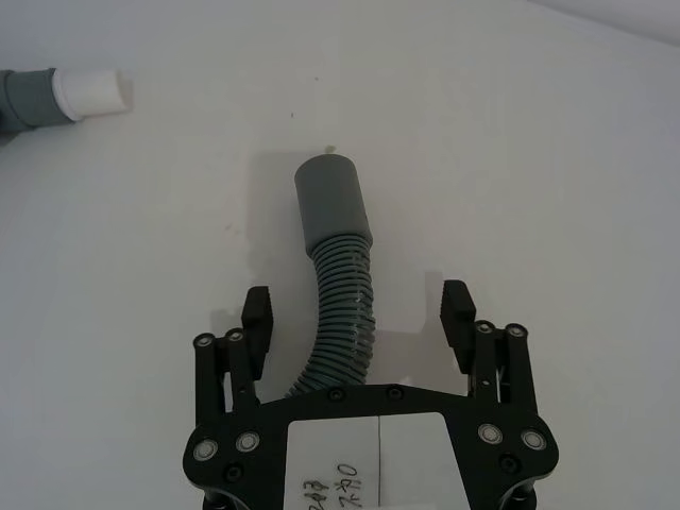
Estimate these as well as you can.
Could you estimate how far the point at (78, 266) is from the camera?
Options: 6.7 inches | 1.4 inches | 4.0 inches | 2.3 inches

6.7 inches

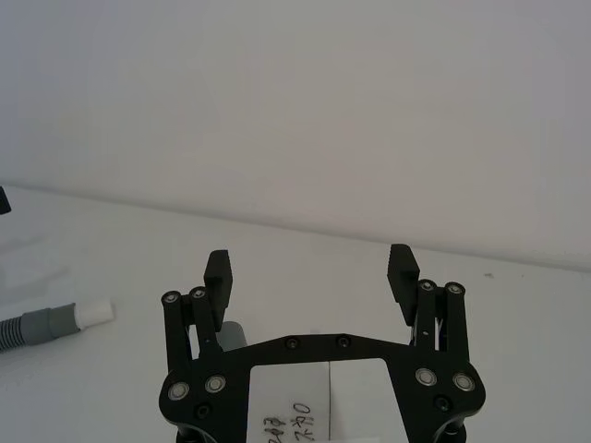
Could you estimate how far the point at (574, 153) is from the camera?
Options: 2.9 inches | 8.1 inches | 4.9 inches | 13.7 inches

13.7 inches

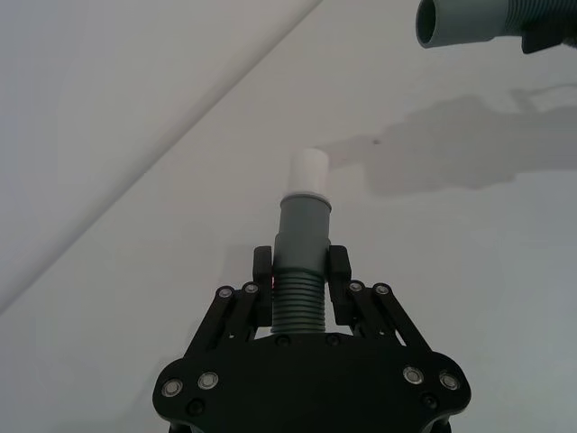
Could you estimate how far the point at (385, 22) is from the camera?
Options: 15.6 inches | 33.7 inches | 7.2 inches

15.6 inches

